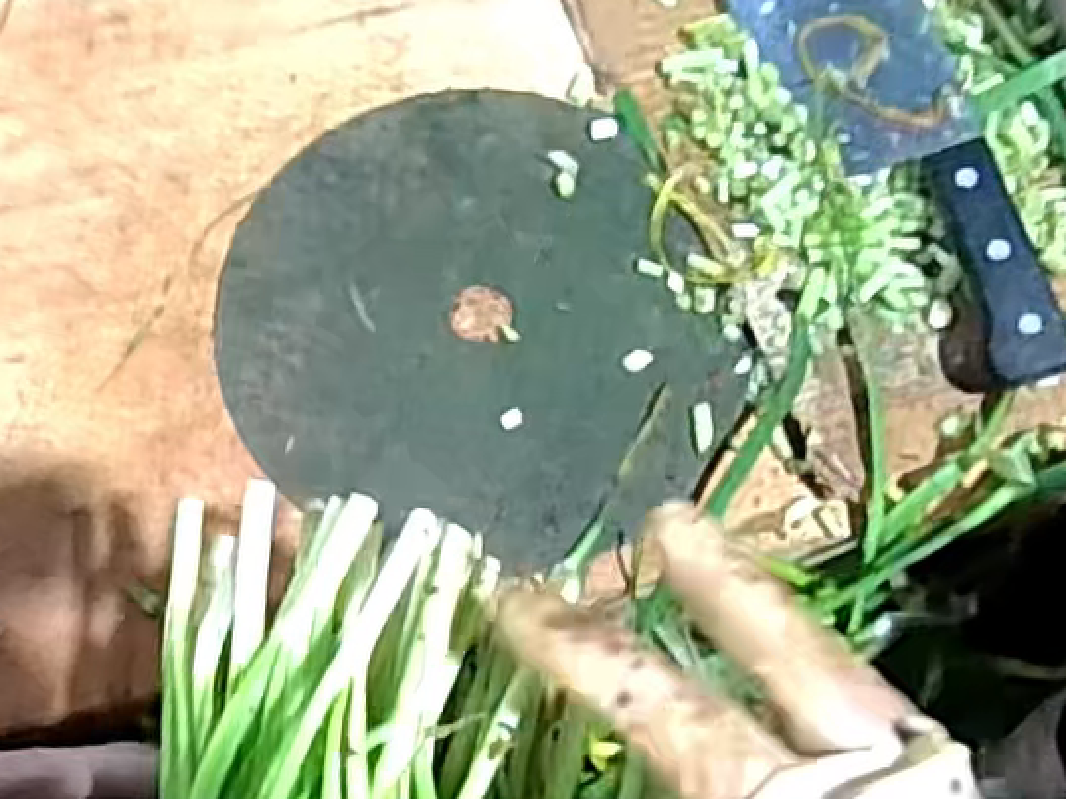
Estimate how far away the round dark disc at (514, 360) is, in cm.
47.9
